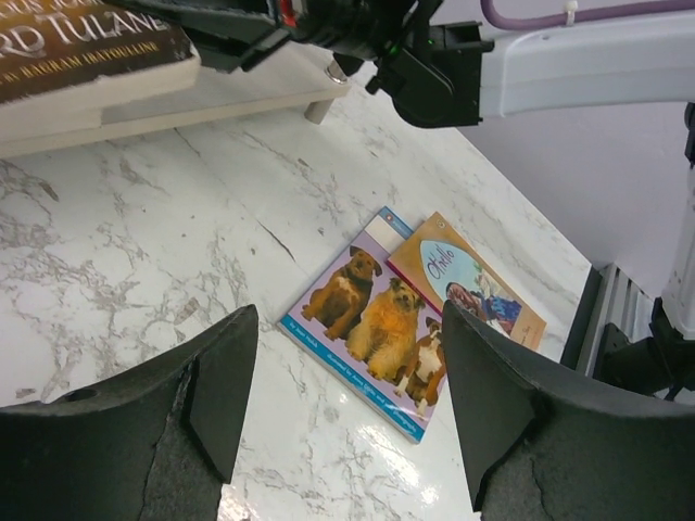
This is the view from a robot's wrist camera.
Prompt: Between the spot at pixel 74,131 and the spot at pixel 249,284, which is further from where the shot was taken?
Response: The spot at pixel 249,284

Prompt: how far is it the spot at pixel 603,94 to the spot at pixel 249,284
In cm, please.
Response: 30.6 cm

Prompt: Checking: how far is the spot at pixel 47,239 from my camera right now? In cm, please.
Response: 29.4 cm

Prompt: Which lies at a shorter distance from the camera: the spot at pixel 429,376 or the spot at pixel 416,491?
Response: The spot at pixel 416,491

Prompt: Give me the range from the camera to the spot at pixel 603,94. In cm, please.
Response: 30.0 cm

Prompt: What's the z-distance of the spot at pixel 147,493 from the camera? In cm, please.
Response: 7.0 cm

